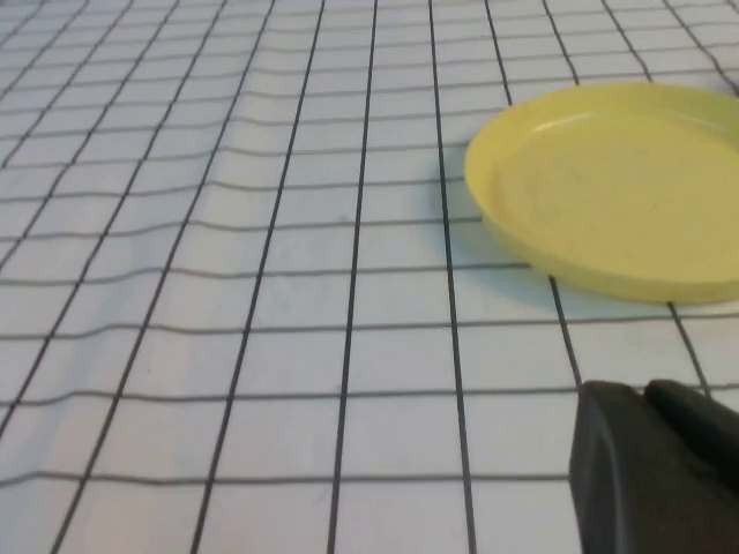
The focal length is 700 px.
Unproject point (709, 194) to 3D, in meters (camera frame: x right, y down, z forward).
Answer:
(0.180, -0.048, 0.368)

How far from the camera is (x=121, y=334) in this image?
1.109ft

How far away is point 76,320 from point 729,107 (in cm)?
37.6

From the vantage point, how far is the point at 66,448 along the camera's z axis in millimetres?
290

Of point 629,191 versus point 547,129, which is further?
point 547,129

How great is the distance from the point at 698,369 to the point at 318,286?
17.4 centimetres

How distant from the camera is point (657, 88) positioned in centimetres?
42.3

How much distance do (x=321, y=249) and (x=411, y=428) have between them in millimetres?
126

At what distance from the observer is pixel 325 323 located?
0.33 meters

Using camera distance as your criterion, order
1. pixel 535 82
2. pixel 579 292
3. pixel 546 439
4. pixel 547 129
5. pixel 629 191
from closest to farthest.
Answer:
pixel 546 439 < pixel 579 292 < pixel 629 191 < pixel 547 129 < pixel 535 82

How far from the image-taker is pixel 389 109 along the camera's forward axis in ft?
1.57

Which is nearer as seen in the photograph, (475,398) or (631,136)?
(475,398)

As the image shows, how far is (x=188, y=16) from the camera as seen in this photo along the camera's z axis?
25.56 inches

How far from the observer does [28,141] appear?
1.628 ft

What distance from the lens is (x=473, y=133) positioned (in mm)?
443

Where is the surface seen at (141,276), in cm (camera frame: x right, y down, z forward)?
(-11.8, -0.5, 36.9)

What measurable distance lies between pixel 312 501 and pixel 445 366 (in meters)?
0.08

